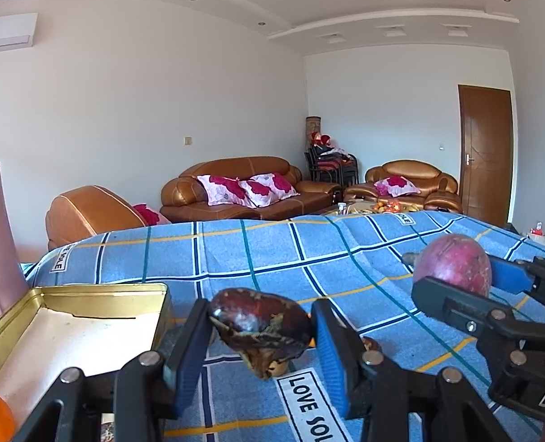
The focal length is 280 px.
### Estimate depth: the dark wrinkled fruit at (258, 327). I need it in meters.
0.096 m

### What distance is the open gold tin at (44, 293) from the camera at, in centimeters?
24.9 cm

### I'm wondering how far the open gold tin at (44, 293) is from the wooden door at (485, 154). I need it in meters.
4.599 m

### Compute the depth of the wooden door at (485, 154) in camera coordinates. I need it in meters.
3.086 m

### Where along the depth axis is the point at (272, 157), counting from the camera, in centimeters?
360.3 cm

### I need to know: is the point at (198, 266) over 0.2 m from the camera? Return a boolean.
true

